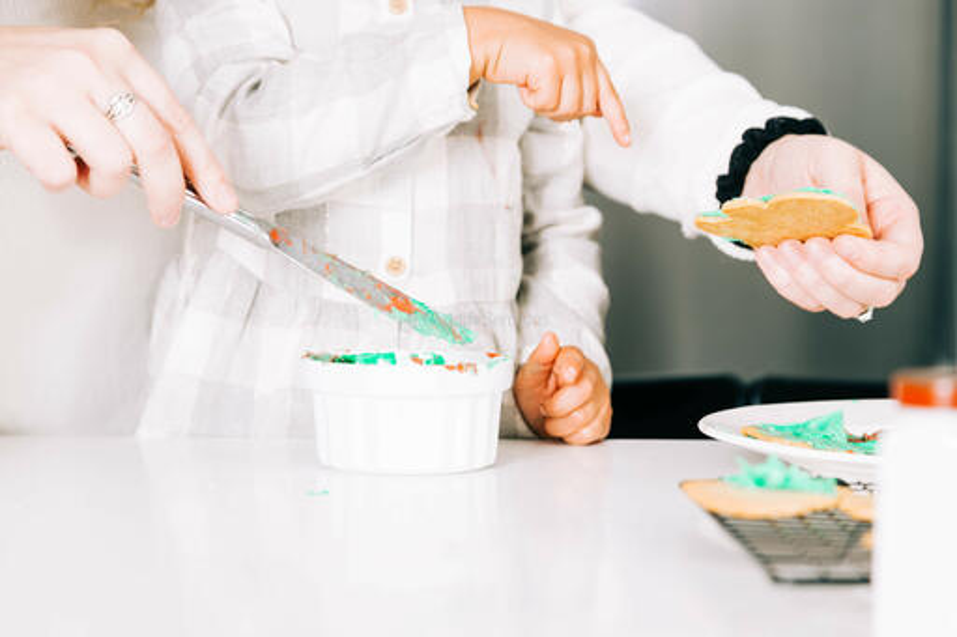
Lengthwise, the bowl of frosting comes in at around 8.7cm.
From the look of it, the decorated cookie at pixel (785, 219) is 79.5cm from the camera.
The object referred to as the decorated cookie at pixel (785, 219) is roughly 8.2cm long.
